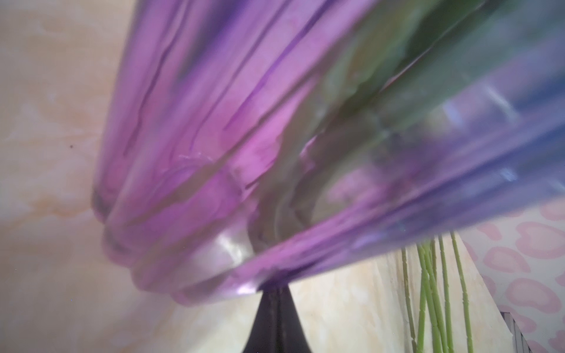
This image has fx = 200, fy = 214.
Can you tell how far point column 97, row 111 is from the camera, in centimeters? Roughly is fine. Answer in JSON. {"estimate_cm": 12}
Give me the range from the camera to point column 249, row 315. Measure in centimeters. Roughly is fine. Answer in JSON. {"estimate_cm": 13}
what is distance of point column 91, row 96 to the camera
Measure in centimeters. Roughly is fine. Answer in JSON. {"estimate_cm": 12}
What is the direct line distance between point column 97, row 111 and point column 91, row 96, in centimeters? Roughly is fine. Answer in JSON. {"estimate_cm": 1}
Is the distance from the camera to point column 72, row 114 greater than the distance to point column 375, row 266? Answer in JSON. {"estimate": false}
